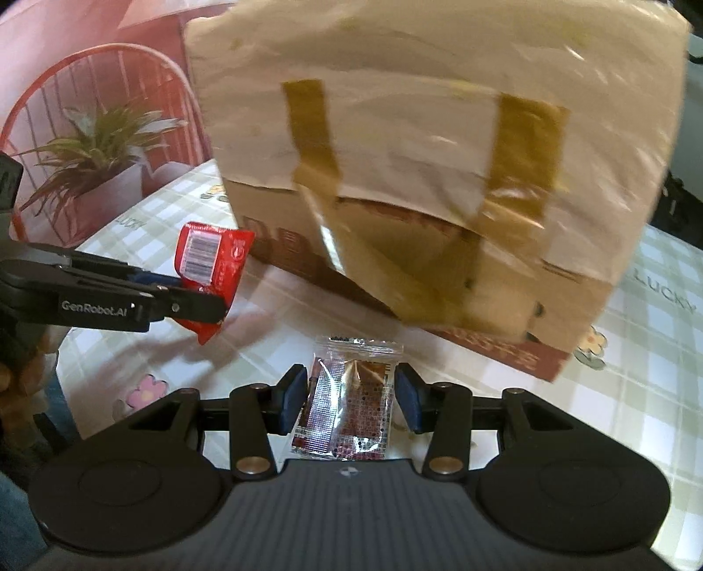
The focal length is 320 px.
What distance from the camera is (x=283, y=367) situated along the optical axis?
21.7 cm

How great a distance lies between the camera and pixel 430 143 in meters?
0.130

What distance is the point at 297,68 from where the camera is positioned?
0.138m

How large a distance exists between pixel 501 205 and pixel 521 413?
93 millimetres

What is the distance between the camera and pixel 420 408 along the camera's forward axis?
9.3 centimetres

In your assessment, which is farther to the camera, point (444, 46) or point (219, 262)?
point (219, 262)

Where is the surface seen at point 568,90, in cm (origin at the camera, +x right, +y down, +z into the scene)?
(7.8, -7.1, 8.1)

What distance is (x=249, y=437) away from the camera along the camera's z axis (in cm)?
6.6

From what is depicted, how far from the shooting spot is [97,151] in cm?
40.0

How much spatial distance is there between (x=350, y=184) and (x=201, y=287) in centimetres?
12.0

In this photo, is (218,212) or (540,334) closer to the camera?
(540,334)

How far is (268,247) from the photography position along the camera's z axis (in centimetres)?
27.6

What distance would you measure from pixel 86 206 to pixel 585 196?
2.140 feet

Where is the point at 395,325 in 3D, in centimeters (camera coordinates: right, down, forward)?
(3.4, 2.5, 23.3)

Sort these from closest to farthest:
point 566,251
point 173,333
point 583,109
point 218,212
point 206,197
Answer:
point 583,109 < point 566,251 < point 173,333 < point 218,212 < point 206,197

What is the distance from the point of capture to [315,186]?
18.0 centimetres

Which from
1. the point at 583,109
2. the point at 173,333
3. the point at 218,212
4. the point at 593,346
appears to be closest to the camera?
the point at 583,109

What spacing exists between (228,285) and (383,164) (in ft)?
0.409

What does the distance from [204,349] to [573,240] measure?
249 mm

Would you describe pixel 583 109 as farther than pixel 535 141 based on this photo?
No

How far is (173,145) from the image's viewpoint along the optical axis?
511mm

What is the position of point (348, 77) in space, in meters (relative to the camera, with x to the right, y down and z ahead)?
(0.000, -0.098, 0.128)
